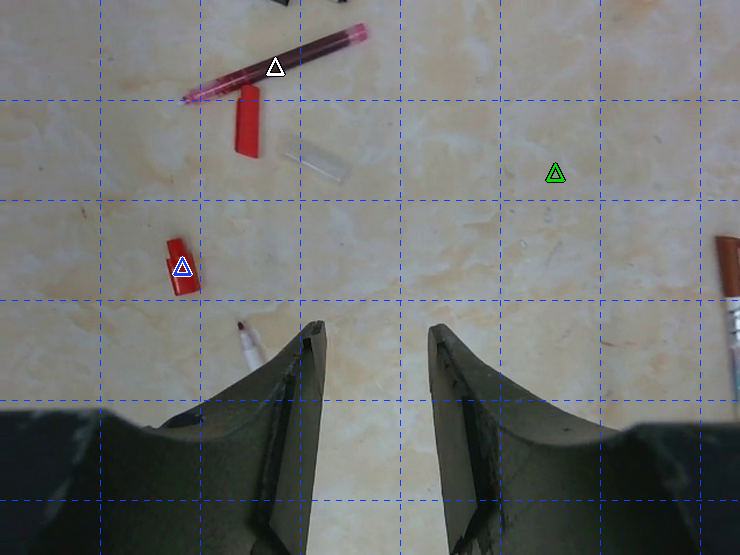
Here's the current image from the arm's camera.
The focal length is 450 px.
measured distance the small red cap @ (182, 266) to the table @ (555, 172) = 24.2 centimeters
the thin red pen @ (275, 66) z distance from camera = 26.6 centimeters
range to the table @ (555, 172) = 29.4 centimeters
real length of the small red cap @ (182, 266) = 3.3 centimeters
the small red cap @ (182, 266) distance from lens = 26.8 centimeters
